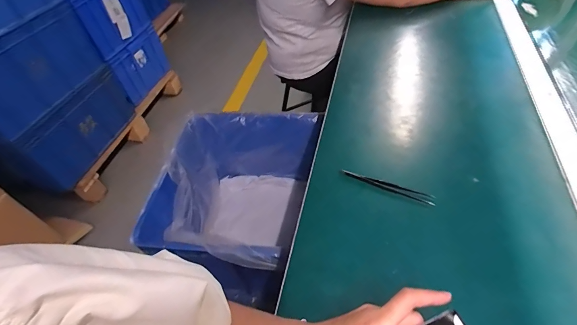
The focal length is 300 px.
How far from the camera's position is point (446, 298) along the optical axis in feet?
0.836

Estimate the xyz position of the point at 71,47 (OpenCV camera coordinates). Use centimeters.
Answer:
(-89.2, -47.4, 128.1)

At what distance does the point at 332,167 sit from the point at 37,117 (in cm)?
125.3

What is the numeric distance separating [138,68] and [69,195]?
2.524 feet

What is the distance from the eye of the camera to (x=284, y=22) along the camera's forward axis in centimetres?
92.4

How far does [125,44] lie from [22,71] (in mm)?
536

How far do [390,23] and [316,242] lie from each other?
24.05 inches

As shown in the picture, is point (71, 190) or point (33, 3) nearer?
point (33, 3)

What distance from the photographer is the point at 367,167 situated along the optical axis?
0.458 meters

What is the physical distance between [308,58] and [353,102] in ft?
1.671

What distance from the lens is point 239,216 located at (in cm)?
96.0

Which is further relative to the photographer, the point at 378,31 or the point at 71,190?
the point at 71,190

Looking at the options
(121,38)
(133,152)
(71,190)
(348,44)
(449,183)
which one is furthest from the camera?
(133,152)

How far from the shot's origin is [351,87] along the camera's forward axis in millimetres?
577

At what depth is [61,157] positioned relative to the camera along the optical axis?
4.143 ft

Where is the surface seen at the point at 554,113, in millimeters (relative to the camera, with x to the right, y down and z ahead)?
(445, -82, 500)

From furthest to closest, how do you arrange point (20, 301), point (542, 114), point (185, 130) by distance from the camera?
point (185, 130), point (542, 114), point (20, 301)

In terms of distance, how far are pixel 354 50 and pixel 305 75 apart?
37.8cm

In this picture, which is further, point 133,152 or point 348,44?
point 133,152

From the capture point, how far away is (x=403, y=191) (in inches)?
16.76

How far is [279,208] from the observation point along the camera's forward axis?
3.034ft

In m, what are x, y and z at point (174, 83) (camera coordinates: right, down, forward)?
(-0.709, -0.491, 1.924)

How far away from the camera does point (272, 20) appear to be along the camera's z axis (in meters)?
0.932
